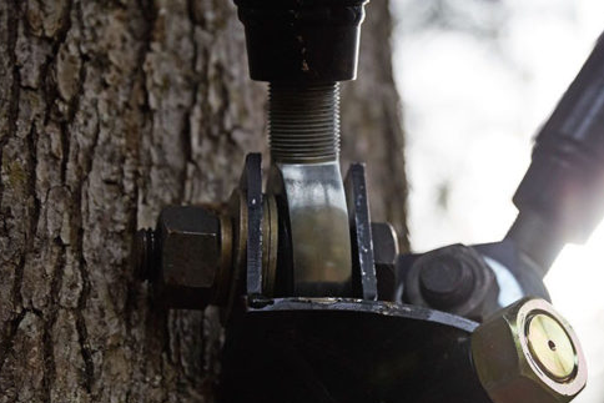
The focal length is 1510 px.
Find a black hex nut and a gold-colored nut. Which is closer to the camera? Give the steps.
Black hex nut: at (187, 256), depth ≈ 68.5 cm
Gold-colored nut: at (528, 359), depth ≈ 61.7 cm
Depths: 61.7 < 68.5
Answer: gold-colored nut
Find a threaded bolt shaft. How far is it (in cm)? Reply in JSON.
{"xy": [303, 122], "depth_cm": 70.9}
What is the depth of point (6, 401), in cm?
69.3
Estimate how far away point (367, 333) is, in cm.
65.6
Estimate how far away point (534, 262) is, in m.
0.750
